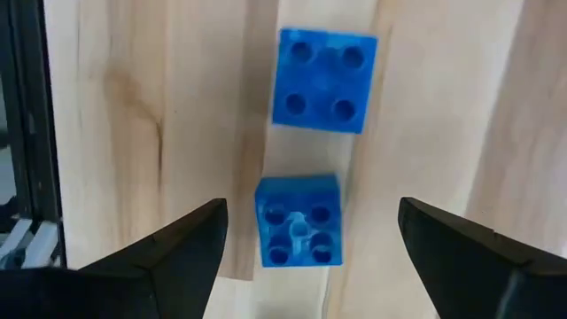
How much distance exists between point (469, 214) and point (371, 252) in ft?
0.143

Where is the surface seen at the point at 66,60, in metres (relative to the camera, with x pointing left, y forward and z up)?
(0.092, 0.118, 0.041)

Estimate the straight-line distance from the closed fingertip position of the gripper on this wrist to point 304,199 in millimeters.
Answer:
9

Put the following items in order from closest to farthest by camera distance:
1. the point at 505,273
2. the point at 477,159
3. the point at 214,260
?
the point at 505,273, the point at 214,260, the point at 477,159

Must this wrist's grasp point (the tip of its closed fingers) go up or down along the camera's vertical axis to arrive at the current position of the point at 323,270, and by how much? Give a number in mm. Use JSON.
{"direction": "down", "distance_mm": 32}

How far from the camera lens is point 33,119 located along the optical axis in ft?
0.410

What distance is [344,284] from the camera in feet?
0.433

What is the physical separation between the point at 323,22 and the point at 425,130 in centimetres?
5.7

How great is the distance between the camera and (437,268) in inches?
3.28

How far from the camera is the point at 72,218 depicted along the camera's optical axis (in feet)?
0.443

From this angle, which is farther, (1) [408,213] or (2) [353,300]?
(2) [353,300]

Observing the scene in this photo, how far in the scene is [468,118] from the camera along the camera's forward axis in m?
0.111

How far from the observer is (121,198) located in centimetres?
13.0

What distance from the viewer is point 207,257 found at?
0.087m

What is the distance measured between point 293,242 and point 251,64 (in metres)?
0.070

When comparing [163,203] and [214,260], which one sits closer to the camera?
[214,260]

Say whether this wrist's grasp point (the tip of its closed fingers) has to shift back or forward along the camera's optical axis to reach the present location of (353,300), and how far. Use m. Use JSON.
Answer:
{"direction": "forward", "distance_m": 0.024}

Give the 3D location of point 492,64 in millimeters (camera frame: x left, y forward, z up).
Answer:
(-75, 106, 36)

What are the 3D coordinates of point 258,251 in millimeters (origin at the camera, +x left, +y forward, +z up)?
(14, 131, -42)

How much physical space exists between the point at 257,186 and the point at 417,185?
0.220 ft

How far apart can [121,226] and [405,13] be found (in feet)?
0.493

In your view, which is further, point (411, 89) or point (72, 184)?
point (72, 184)

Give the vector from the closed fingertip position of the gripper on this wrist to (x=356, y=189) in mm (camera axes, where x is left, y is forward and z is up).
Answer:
(-18, 12, 6)

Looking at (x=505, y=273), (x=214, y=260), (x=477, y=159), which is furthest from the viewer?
(x=477, y=159)

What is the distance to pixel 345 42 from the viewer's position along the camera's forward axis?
0.290 ft

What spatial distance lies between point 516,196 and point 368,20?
0.092 meters

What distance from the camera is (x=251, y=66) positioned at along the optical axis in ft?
0.369
